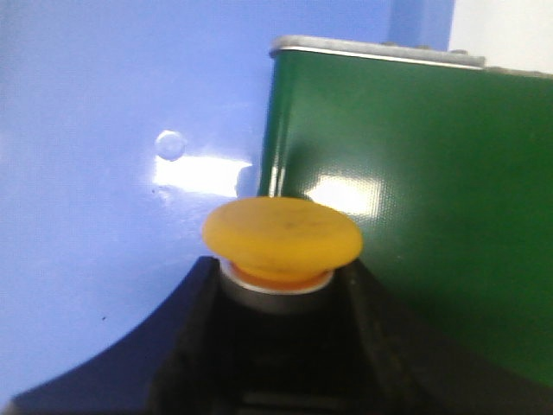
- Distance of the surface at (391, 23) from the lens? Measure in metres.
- 0.229 metres
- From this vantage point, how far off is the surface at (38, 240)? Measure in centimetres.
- 23.0 centimetres
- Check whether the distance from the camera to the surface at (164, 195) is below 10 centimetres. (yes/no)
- no
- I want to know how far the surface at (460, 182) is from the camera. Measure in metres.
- 0.164 metres
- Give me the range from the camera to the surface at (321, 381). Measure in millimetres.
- 105 millimetres
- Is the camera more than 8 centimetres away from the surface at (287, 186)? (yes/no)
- yes
